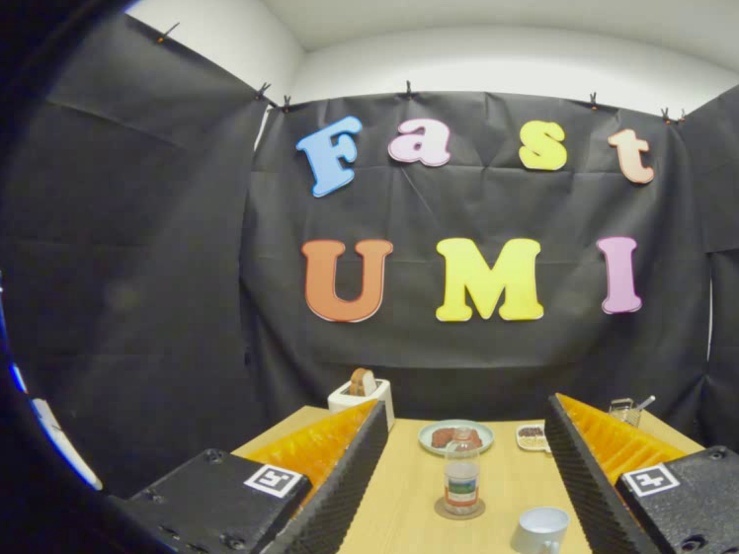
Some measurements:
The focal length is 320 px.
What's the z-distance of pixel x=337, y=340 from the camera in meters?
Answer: 1.095
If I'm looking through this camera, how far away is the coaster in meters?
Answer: 0.407
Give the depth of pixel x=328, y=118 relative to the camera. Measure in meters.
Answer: 1.274
